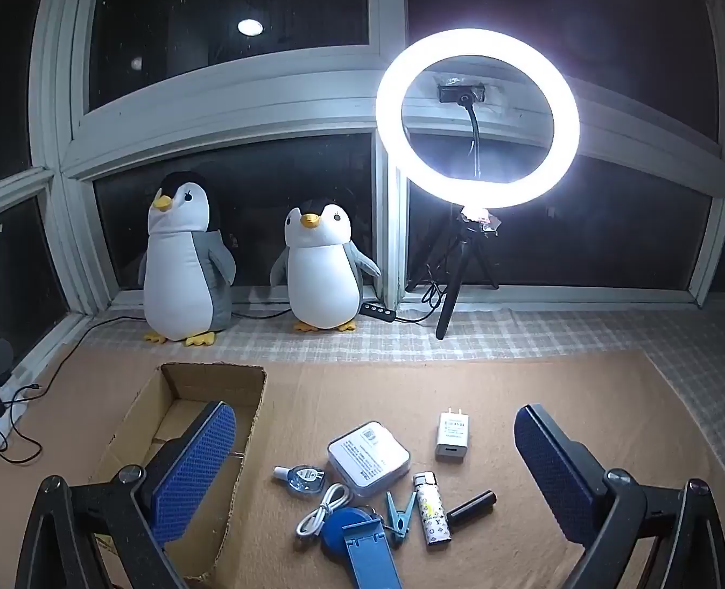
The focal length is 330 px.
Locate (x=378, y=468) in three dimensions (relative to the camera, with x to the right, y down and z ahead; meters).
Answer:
(0.015, 0.173, 0.300)

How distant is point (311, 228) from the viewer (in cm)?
48.7

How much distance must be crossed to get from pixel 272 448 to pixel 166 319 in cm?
31.7

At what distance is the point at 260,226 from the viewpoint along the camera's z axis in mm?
607

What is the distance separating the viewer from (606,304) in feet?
1.990

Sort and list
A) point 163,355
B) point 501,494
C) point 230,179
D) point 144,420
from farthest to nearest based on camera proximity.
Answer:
point 230,179 → point 163,355 → point 144,420 → point 501,494

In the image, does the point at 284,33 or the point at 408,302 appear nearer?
the point at 284,33

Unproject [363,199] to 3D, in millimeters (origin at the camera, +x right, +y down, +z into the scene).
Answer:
(1, -169, 574)

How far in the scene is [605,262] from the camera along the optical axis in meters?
0.600

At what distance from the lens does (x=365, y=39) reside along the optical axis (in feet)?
1.338

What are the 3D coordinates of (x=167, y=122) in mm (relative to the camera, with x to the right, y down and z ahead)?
(-341, -301, 449)

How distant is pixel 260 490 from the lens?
0.297 meters

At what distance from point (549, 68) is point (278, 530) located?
567 millimetres

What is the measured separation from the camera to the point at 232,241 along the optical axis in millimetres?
622

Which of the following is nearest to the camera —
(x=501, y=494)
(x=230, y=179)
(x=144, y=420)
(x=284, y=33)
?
(x=501, y=494)

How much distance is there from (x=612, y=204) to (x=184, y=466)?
30.54 inches

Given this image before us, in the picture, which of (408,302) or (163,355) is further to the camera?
(408,302)

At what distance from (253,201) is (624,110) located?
0.725 meters

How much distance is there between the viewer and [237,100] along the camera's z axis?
0.435 m

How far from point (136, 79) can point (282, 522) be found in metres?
0.746

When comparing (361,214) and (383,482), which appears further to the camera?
(361,214)

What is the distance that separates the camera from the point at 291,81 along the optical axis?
422 millimetres

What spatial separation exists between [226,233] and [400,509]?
565 mm
